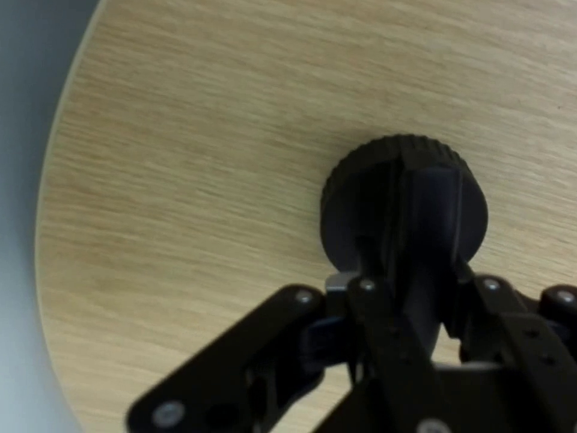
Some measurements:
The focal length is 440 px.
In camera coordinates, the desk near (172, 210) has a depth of 207 millimeters.
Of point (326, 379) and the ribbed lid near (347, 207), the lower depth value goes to point (326, 379).
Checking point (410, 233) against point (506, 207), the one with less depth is point (410, 233).
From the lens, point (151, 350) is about 262 millimeters away.
